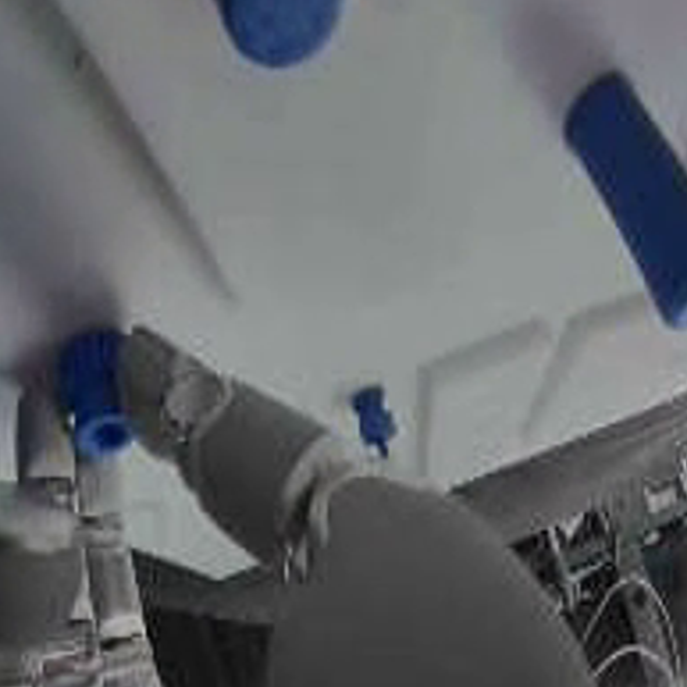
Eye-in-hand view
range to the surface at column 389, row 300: 0.15 m.
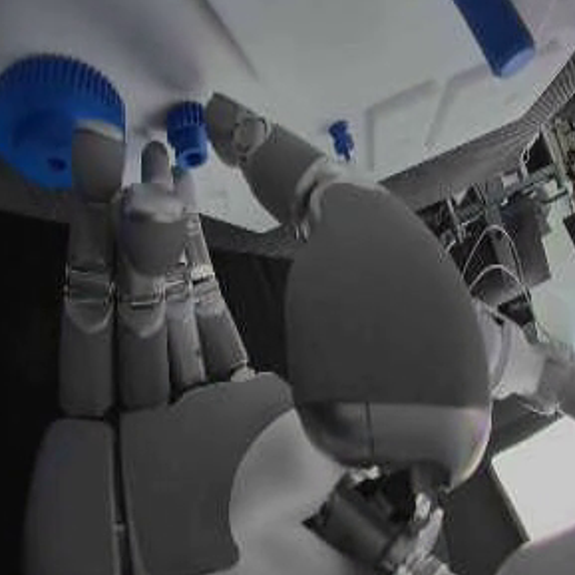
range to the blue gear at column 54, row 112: 0.06 m.
